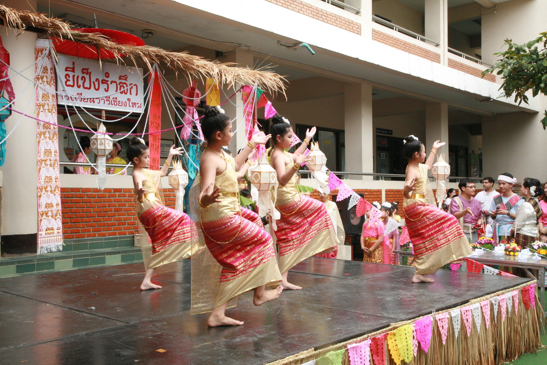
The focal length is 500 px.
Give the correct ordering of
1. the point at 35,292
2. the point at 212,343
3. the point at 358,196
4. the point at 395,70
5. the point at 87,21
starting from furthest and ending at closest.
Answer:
1. the point at 395,70
2. the point at 87,21
3. the point at 358,196
4. the point at 35,292
5. the point at 212,343

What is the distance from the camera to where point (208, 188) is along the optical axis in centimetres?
302

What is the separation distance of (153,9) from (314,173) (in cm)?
404

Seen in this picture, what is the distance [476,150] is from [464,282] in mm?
18212

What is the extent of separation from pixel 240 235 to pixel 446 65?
11277 mm

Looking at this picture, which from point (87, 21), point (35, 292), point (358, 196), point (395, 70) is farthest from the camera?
point (395, 70)

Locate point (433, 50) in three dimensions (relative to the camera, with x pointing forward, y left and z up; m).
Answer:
(12.62, -4.05, 3.33)

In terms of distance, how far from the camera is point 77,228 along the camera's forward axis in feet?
22.7

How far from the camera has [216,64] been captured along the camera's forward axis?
6770mm

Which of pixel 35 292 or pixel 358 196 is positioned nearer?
pixel 35 292

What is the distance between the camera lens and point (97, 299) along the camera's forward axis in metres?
4.23

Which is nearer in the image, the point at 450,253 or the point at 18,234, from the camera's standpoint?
the point at 450,253

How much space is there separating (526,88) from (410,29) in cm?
795

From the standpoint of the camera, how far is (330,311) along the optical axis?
12.1 ft

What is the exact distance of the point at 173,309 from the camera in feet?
12.6

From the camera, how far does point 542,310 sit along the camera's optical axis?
4.78m

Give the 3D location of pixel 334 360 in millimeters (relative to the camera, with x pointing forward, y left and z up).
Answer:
(2818, -343, -1005)

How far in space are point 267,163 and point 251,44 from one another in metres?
5.55

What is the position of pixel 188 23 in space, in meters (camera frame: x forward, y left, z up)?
(7.91, 1.35, 2.52)

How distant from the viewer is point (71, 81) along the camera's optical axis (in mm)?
6113

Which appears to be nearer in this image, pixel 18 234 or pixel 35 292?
pixel 35 292

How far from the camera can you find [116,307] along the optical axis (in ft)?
12.9

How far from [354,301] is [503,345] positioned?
1.37 m
